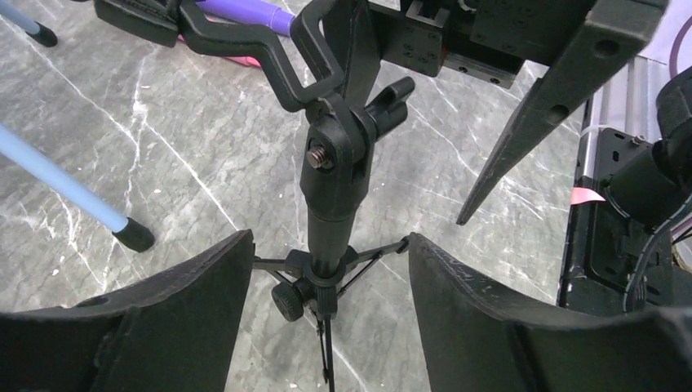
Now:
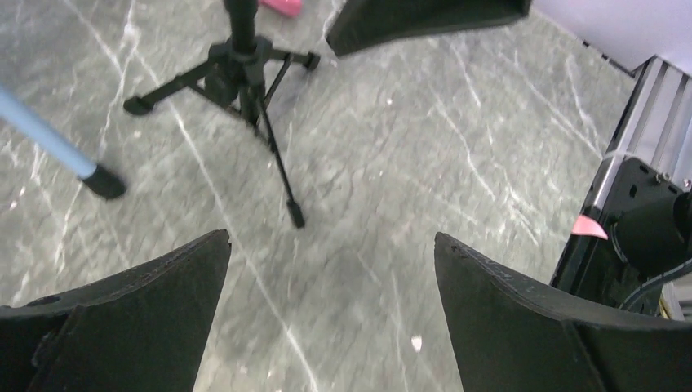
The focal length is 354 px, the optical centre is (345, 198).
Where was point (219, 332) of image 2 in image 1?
[263, 354]
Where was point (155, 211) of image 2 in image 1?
[184, 254]
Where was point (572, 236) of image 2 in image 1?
[572, 206]
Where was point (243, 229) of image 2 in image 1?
[268, 255]
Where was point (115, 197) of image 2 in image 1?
[146, 248]
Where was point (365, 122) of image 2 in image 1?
hidden
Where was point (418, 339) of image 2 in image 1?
hidden
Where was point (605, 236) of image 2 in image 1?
[602, 199]
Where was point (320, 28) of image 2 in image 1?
[302, 75]
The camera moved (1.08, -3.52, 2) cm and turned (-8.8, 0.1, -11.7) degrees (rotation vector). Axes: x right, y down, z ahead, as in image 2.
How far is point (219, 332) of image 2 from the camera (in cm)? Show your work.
Same point in image 1: (263, 354)
Lens distortion: small
With the camera's turn undone = (263, 354) rotated by (8.8, -0.1, 11.7) degrees = (243, 275)
Parallax in y = 275 − 332 = -57 px
Pixels from centre = 275 − 198 = 77 px
Depth = (focal length × move down − pixels from centre × move ahead) / parallax = (354 × (-3.52) − 77 × 2) / (-57) = (-1246.08 − 154) / (-57) = -1400.08 / (-57) = 24.6 cm
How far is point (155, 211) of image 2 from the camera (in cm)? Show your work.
Same point in image 1: (184, 254)
Lens distortion: small
With the camera's turn undone = (184, 254) rotated by (8.8, -0.1, 11.7) degrees = (182, 166)
Parallax in y = 166 − 211 = -45 px
Pixels from centre = 166 − 198 = -32 px
Depth = (focal length × move down − pixels from centre × move ahead) / parallax = (354 × (-3.52) − (-32) × 2) / (-45) = (-1246.08 − (-64)) / (-45) = -1182.08 / (-45) = 26.3 cm
